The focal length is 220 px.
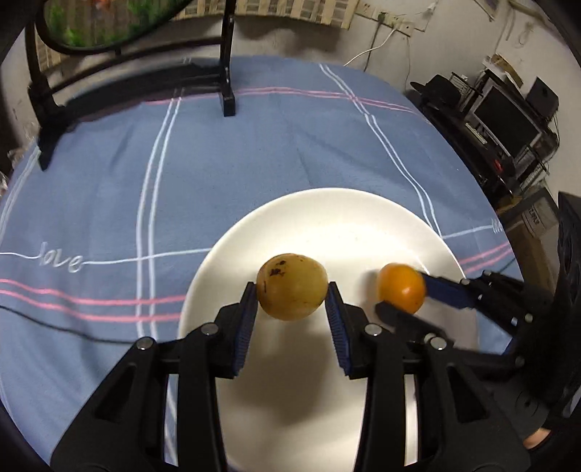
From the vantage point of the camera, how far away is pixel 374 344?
0.070 m

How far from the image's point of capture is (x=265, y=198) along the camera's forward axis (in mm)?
213

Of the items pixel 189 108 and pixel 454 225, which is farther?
pixel 189 108

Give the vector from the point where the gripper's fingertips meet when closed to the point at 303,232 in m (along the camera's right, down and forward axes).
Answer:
(0.011, -0.034, 0.054)

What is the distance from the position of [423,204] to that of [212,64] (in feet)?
1.224

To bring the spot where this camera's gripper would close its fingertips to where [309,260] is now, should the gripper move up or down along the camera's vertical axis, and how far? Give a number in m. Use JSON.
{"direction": "up", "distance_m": 0.018}

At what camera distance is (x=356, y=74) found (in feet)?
1.409

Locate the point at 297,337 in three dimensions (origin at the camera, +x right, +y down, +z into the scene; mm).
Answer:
(6, 79, 152)

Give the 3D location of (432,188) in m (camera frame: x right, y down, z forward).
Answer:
(0.201, -0.060, 0.266)

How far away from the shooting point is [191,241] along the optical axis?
177 millimetres

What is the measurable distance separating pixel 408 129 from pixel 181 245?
39.6 cm

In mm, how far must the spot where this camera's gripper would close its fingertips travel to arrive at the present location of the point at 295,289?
25

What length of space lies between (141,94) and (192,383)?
1.258ft

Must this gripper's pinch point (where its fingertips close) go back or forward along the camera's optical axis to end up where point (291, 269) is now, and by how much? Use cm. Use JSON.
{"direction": "back", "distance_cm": 2.1}

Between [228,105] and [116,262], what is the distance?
25.0 centimetres

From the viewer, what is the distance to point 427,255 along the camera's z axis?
7.58 inches

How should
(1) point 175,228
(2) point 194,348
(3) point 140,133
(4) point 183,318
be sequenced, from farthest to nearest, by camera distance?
(3) point 140,133 > (1) point 175,228 > (4) point 183,318 > (2) point 194,348

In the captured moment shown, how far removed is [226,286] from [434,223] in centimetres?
24.6

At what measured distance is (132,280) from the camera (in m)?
0.149

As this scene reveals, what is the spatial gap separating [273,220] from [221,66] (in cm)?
27.5

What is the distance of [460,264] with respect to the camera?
21.4 cm

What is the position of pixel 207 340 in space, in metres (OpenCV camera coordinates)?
(-0.030, 0.040, 0.070)

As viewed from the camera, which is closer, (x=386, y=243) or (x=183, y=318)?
(x=183, y=318)

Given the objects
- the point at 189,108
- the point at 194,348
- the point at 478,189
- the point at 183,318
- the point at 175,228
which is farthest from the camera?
the point at 478,189

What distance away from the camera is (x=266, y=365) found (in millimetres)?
137

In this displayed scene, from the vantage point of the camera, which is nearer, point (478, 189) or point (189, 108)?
point (189, 108)

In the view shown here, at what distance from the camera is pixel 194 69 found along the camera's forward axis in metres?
0.254
